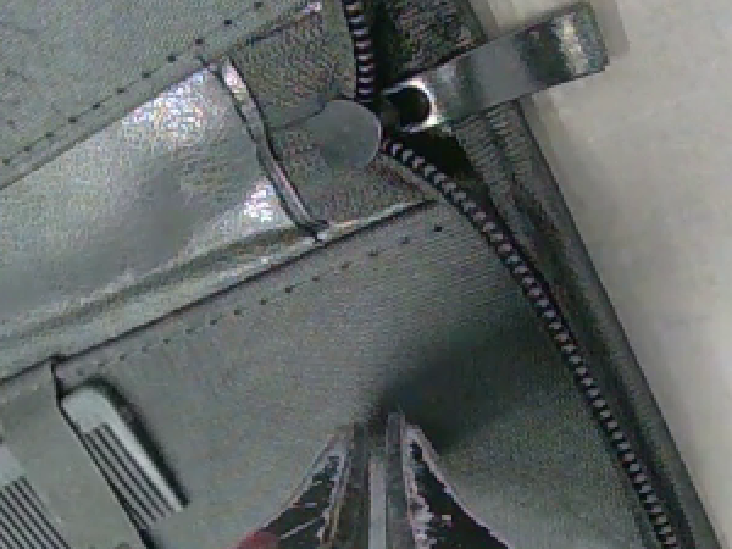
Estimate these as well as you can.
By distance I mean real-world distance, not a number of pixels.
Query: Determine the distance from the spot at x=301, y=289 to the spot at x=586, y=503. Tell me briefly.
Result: Estimated: 5.3 cm.
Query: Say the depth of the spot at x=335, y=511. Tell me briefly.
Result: Roughly 10.6 cm from the viewpoint.
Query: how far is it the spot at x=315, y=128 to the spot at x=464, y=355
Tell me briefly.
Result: The distance is about 3.8 cm.
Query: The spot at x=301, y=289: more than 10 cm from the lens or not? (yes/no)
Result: Yes.
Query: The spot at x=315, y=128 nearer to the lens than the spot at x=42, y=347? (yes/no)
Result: Yes.
